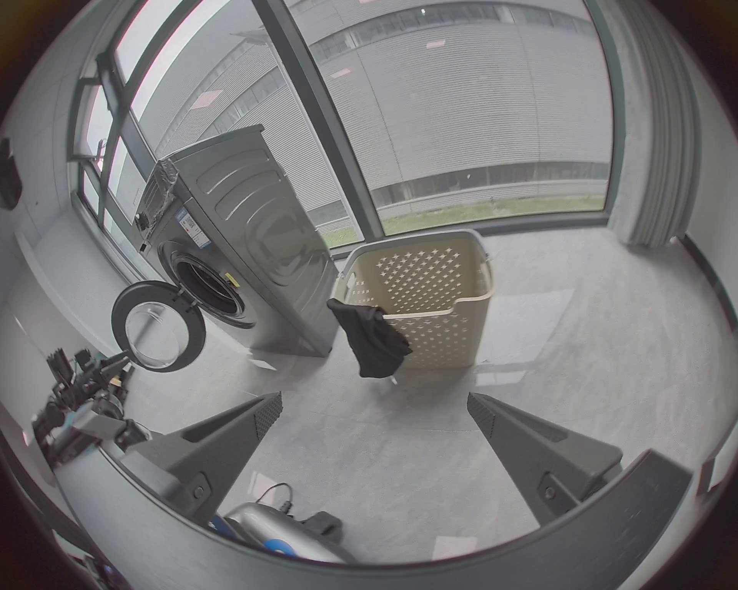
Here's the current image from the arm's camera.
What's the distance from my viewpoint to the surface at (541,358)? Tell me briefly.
49.5 centimetres.

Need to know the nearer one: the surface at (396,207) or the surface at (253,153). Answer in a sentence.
The closer one is the surface at (253,153).

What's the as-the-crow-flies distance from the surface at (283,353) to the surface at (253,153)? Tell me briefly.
Approximately 83.7 centimetres.

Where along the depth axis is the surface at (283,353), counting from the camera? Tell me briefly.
About 89.7 centimetres from the camera.

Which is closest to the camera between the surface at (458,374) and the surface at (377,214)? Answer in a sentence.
The nearer one is the surface at (458,374).

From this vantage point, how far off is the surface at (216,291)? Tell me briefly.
75.7 centimetres.

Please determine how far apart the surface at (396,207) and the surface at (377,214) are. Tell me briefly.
Somewhere around 11.5 centimetres.

